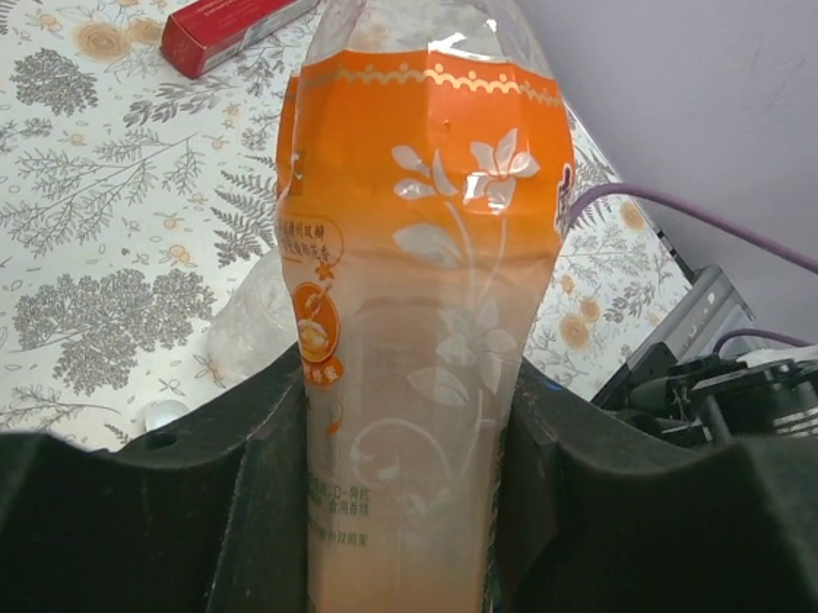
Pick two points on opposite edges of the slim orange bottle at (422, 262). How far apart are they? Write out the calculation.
True size ≈ 4.3 cm
Opposite edges: (284, 262), (554, 262)
Size in pixels = 554 - 284 = 270 px
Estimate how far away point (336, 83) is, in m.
0.085
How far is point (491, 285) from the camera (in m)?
0.086
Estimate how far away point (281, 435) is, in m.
0.083
